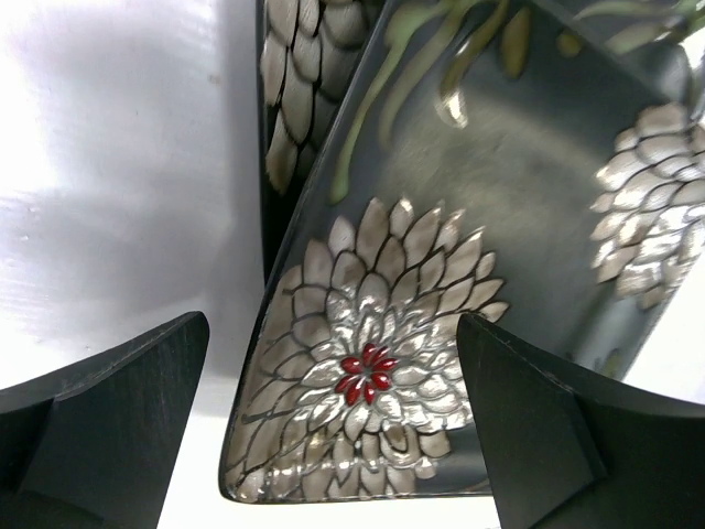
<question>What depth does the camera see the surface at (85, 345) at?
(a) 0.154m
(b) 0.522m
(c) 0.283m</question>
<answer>a</answer>
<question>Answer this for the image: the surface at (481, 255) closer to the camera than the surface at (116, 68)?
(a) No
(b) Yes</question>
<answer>a</answer>
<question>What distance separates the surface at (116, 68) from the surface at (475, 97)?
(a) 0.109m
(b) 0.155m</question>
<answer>a</answer>
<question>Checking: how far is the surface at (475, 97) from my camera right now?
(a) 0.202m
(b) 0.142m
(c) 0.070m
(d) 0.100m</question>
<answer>b</answer>
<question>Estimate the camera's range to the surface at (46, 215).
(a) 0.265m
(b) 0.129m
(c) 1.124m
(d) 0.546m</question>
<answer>b</answer>
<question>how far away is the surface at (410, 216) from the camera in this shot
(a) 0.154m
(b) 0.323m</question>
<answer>a</answer>
